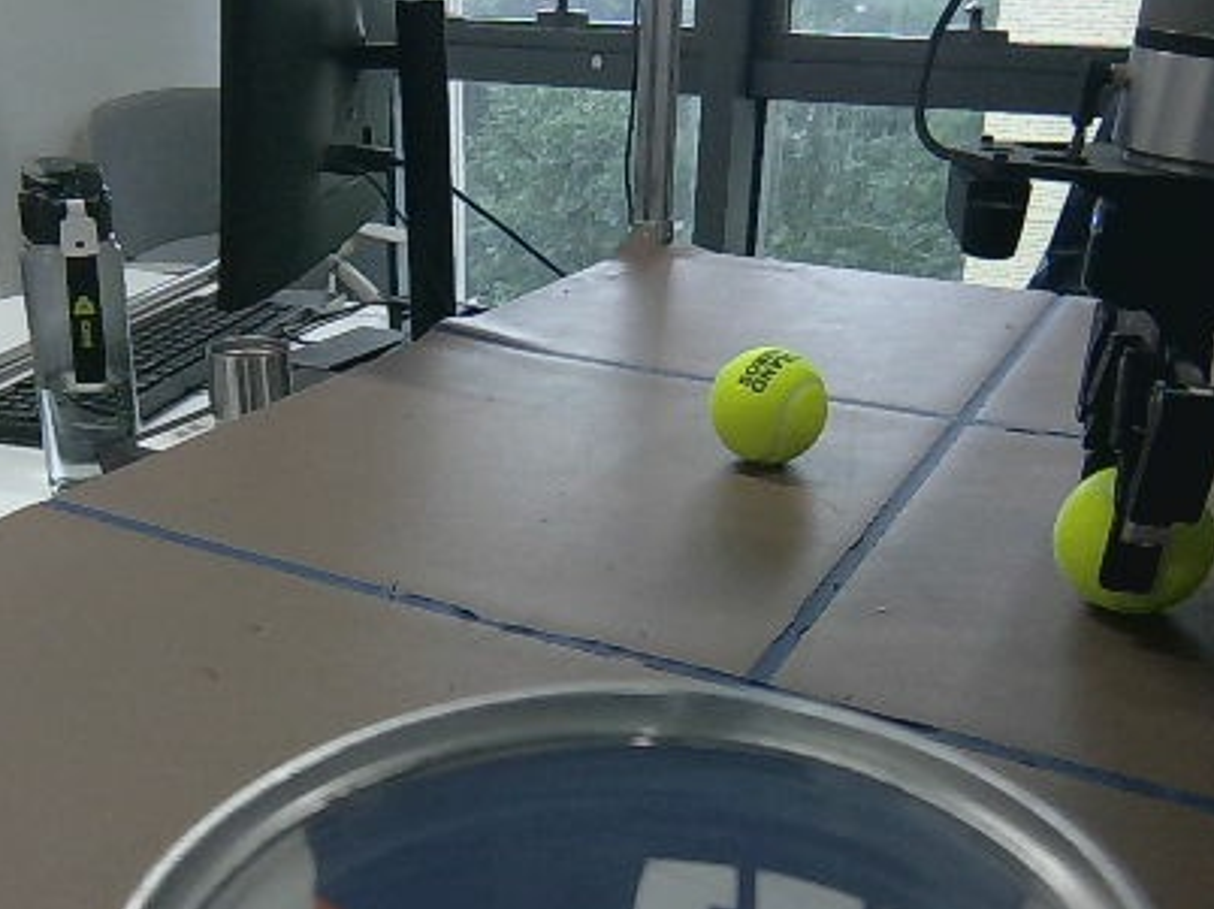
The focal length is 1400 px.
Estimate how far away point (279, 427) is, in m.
0.867
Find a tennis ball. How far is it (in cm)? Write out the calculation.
Position in the image: (768, 394)
Opposite edges: (768, 348), (768, 463)
Span in pixels = 463 − 348 = 115 px
True span ≈ 6.5 cm
Distance = focal length × true span / span in pixels = 1400 × 6.5 / 115 = 79.1 cm
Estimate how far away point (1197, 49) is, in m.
0.511
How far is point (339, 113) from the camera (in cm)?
115.3
